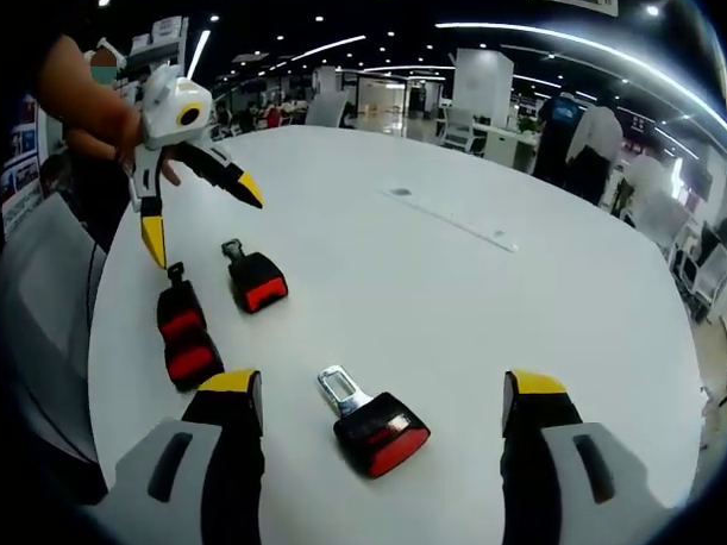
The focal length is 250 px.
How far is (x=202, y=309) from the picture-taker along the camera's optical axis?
0.784 feet

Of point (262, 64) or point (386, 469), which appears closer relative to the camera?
point (386, 469)

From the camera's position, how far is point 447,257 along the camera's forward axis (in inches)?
12.76

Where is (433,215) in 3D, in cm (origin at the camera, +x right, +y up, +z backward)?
(12.4, 10.0, -42.6)

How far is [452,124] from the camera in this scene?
256.7 cm

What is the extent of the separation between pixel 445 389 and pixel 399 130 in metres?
5.83

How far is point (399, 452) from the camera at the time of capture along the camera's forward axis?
0.403 ft

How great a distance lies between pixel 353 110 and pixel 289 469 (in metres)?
6.62

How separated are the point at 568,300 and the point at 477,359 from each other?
0.602ft

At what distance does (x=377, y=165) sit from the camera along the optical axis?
67.0 centimetres

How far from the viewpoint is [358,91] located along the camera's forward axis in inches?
204.45

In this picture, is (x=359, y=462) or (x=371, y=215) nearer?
(x=359, y=462)

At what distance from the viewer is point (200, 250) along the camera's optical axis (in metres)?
0.33

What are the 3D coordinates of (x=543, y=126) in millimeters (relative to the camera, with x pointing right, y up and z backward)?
(1763, 1428, -1688)

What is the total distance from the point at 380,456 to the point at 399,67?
288.35 inches

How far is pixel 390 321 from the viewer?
0.24 meters

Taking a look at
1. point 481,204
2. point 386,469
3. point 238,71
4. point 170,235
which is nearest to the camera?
point 386,469

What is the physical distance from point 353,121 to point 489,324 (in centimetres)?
619.8

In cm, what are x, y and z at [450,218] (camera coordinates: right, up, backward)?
(15.3, 9.6, -42.0)

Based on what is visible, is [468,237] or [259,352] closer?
[259,352]

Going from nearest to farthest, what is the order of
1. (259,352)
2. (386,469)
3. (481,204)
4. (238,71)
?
(386,469)
(259,352)
(481,204)
(238,71)

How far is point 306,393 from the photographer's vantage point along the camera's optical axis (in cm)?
17.8

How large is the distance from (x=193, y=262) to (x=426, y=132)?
5369 millimetres
